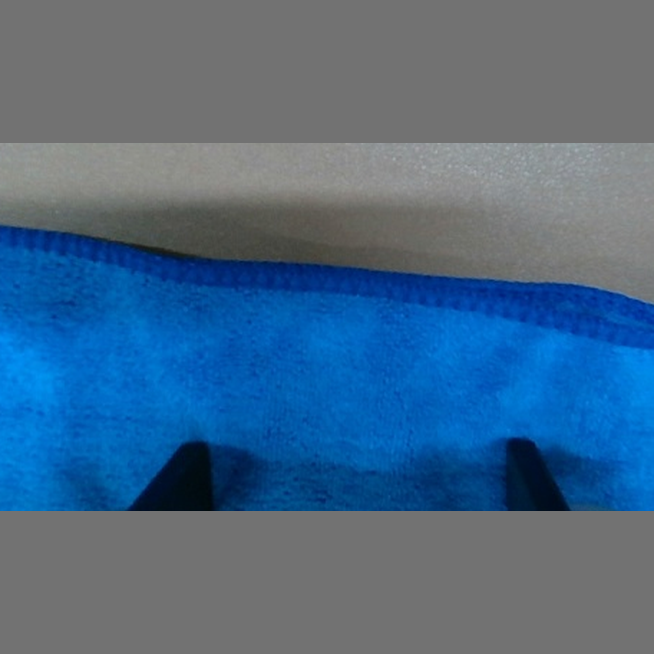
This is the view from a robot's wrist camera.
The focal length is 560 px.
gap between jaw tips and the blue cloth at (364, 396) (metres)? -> 0.036m
